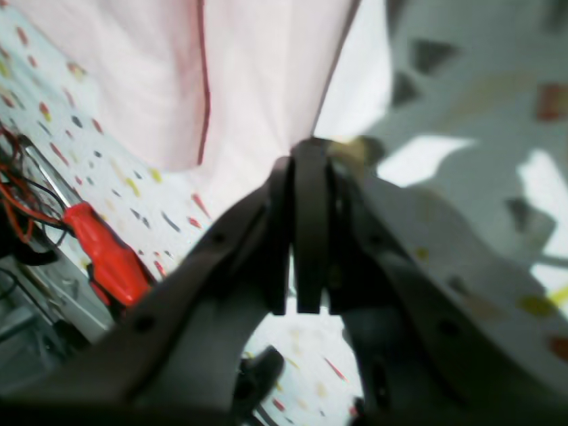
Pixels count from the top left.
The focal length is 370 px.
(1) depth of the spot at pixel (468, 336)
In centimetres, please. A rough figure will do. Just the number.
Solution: 6
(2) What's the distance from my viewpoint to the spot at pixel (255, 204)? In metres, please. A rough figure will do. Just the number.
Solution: 0.10
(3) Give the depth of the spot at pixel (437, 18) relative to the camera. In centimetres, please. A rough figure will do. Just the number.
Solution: 10
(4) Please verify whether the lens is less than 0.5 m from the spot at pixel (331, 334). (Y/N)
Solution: Y
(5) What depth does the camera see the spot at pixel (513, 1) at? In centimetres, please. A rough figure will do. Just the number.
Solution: 9
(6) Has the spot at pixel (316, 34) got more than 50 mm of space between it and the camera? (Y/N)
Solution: Y
